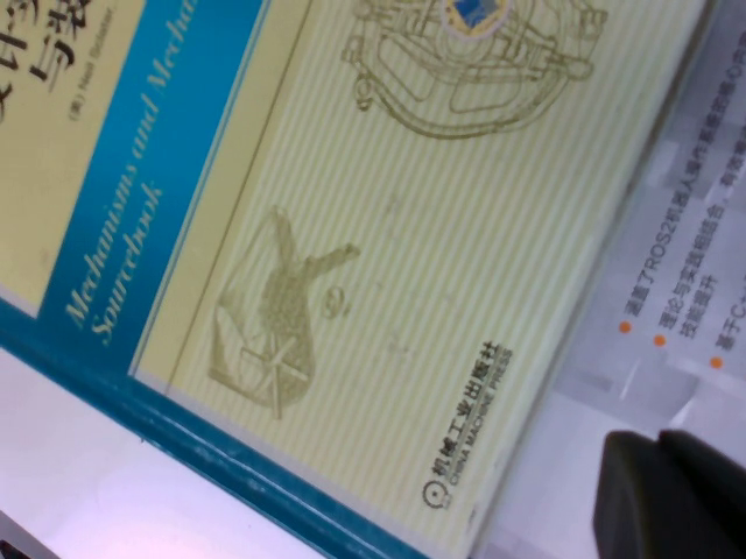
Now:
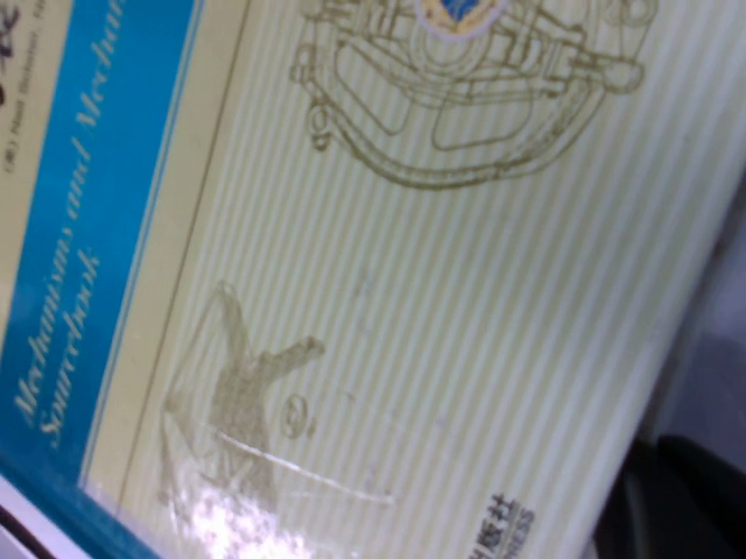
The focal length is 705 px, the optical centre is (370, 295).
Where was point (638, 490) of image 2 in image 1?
on the gripper
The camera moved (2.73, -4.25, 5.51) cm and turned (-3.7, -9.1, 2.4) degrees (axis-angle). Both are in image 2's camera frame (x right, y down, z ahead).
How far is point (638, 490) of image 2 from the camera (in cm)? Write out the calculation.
Match in image 1: it moves with the camera, so can't triangulate
Depth ≈ 9.8 cm
